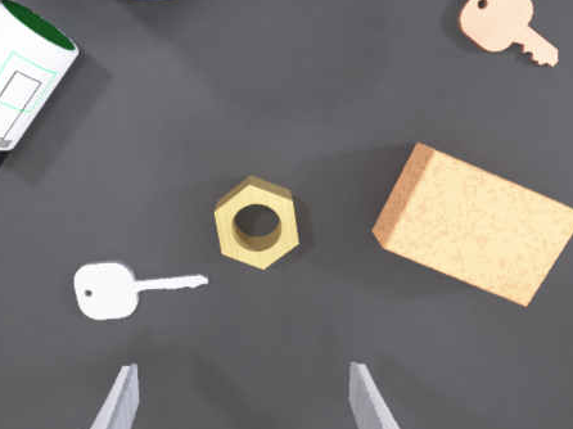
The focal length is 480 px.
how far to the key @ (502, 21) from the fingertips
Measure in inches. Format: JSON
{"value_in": 6.8}
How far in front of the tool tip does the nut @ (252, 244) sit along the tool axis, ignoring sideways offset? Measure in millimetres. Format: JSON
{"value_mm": 28}
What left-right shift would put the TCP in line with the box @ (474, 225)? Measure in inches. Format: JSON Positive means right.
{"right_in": 3.5}
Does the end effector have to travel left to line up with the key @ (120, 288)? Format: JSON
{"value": true}
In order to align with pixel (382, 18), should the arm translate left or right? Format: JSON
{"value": "right"}
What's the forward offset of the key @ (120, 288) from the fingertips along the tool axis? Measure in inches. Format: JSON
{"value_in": 1.5}
